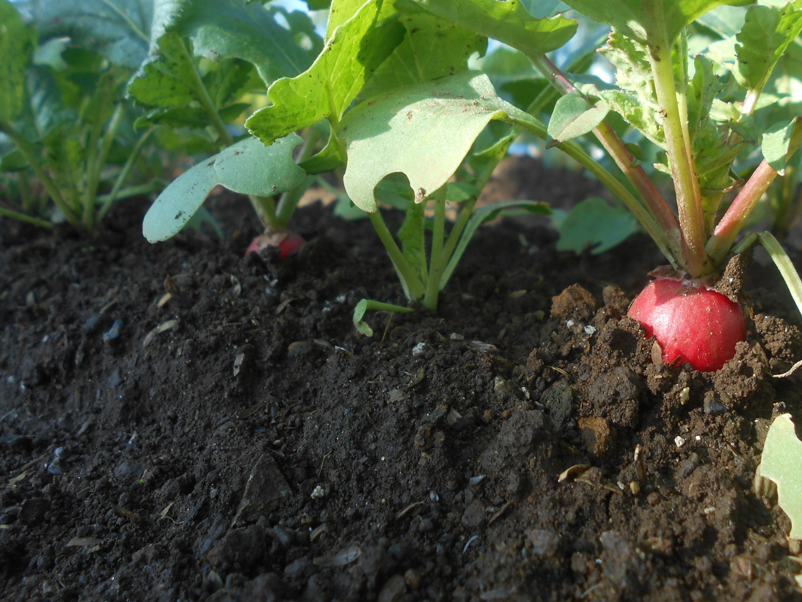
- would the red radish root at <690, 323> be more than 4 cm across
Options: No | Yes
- No
